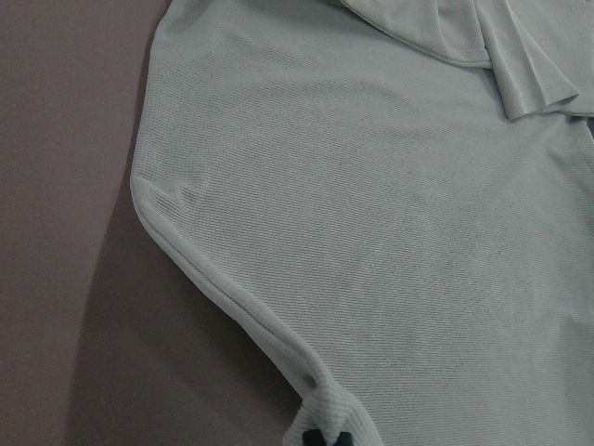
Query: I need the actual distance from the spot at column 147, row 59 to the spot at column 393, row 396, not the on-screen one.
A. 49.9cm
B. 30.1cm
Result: B.
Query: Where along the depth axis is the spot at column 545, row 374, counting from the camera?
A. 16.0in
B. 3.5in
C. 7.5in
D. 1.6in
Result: A.
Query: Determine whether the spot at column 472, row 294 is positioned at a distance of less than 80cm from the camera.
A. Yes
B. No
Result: A.
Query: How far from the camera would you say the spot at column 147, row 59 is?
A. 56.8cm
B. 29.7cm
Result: B.
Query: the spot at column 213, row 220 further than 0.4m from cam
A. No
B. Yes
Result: A.
